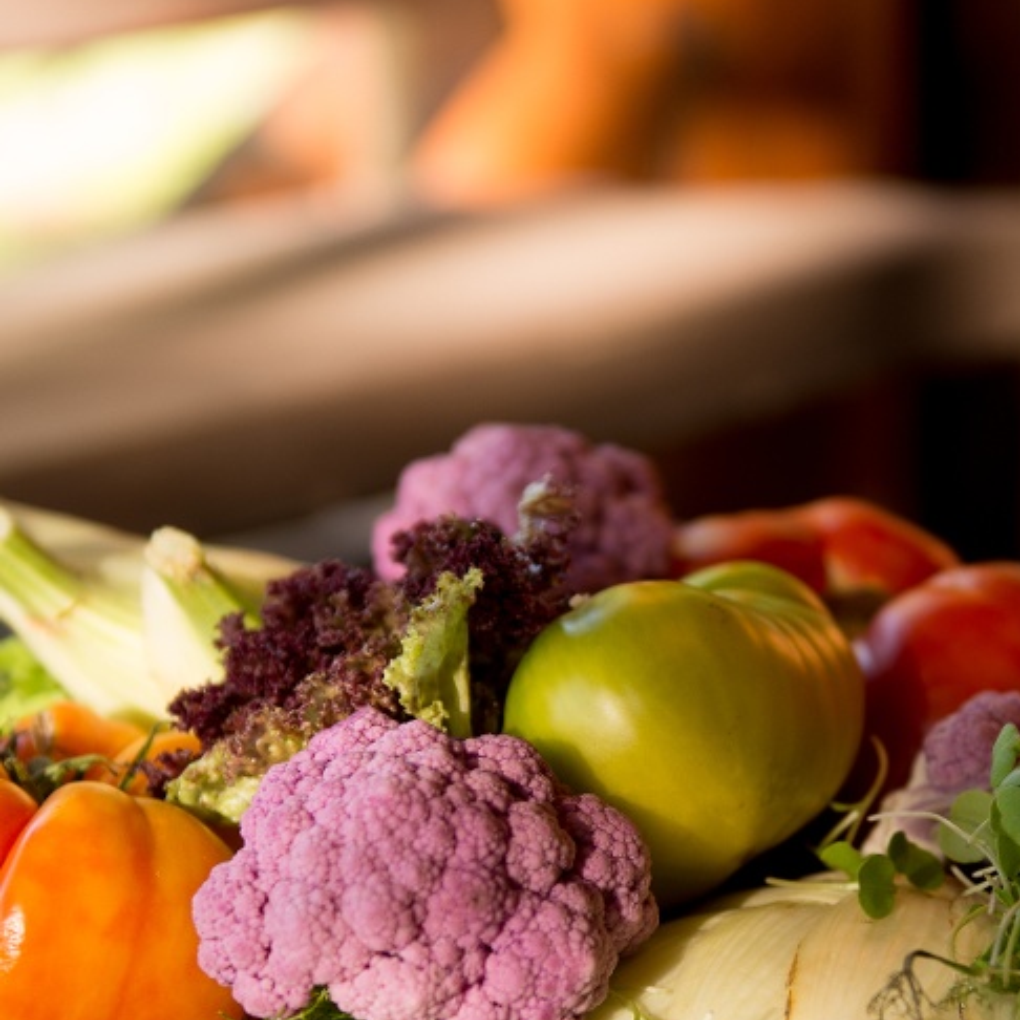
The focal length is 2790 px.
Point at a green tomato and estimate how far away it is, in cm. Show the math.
Position in the image: (697, 712)
Endpoints: (508, 691), (861, 733)
Size in the image = √((861 − 508)² + (733 − 691)²) = 355 px
Real size ≈ 8.3 cm
Depth = focal length × real size ÷ size in the image = 2790 × 8.3 ÷ 355 = 65.2 cm
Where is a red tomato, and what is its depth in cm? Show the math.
Position in the image: (821, 546)
Endpoints: (676, 534), (958, 559)
Size in the image = √((958 − 676)² + (559 − 534)²) = 283 px
Real size ≈ 8.6 cm
Depth = focal length × real size ÷ size in the image = 2790 × 8.6 ÷ 283 = 84.8 cm
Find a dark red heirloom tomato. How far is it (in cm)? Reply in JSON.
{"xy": [962, 649], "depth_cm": 75.2}
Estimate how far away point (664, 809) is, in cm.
65.0
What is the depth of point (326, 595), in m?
0.668
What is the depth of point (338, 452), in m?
1.151
